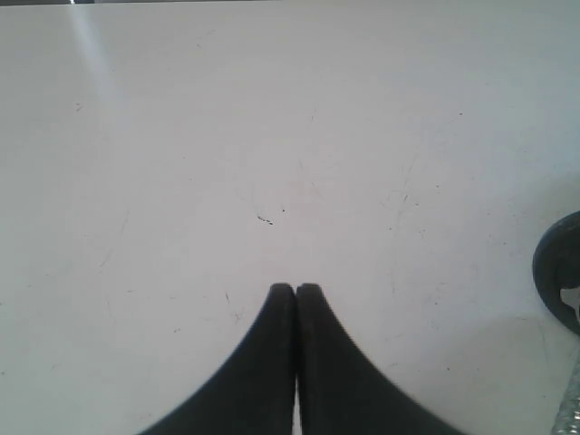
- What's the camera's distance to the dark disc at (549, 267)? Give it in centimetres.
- The dark disc at (549, 267) sits about 23.0 centimetres away.
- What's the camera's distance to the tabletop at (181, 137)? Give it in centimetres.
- The tabletop at (181, 137) sits about 39.7 centimetres away.
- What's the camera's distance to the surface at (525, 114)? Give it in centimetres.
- The surface at (525, 114) sits about 40.4 centimetres away.
